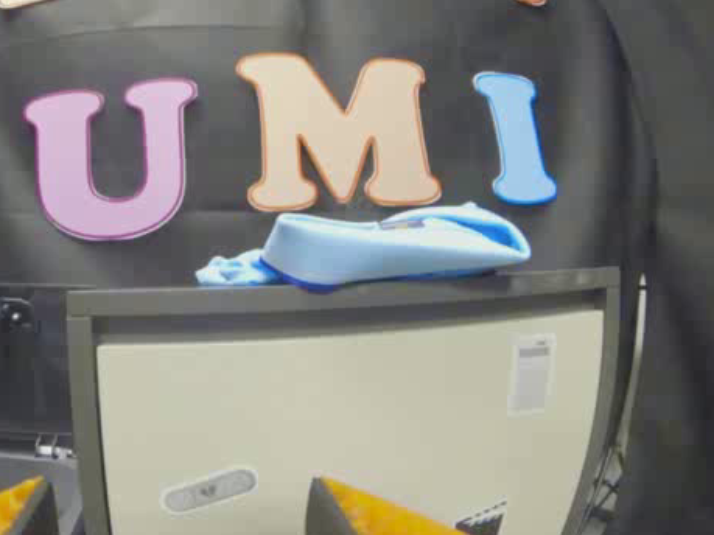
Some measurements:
tall cream cabinet (x, y)	(x=381, y=436)
pixel (x=94, y=25) distance to camera	0.709 m
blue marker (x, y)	Not in the image
folded light blue garment visible	Yes
pixel (x=94, y=325)–pixel (x=465, y=285) distance	0.224 m
